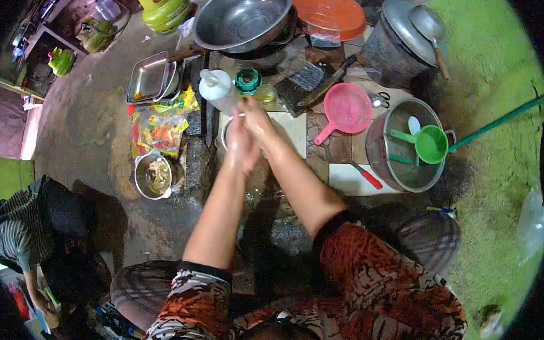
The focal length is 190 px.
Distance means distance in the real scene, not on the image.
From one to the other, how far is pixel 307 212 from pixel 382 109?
647 mm

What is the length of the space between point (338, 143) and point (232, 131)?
0.51 metres

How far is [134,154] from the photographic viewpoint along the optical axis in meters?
0.67

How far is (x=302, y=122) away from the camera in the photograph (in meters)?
0.76

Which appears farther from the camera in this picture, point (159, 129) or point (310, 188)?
point (159, 129)

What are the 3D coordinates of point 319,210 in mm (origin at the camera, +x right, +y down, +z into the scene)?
(89, 76, 339)

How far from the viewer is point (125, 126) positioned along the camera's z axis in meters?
0.67

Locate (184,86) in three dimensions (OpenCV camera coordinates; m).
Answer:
(-0.353, -0.336, 0.650)

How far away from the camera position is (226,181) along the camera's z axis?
1.205 feet

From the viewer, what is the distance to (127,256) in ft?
2.19

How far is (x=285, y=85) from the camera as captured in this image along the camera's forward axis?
707 millimetres

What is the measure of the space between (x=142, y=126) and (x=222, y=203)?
0.59 m

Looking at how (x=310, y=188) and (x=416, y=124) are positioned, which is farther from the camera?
(x=416, y=124)

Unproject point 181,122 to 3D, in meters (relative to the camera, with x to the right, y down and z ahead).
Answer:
(-0.350, -0.181, 0.655)

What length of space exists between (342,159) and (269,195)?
340 millimetres

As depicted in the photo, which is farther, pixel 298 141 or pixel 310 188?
pixel 298 141

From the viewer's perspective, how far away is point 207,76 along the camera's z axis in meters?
0.46

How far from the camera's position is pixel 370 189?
737 millimetres

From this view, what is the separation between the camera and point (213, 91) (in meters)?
0.51

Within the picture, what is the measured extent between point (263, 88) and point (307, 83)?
18.1 cm

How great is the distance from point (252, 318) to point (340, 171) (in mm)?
692
